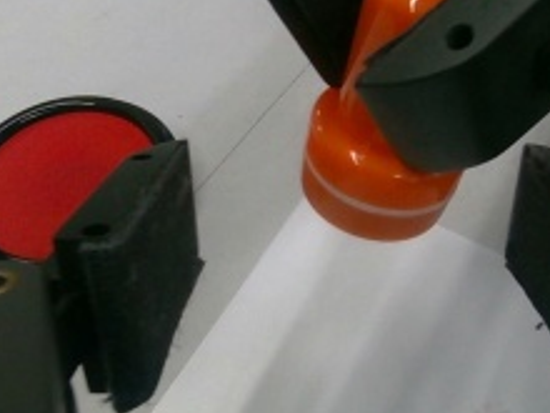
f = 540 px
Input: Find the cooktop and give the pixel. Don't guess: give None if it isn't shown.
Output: None
Input: between the spot at (336,38) and the spot at (231,324) which is further from camera
Output: The spot at (231,324)
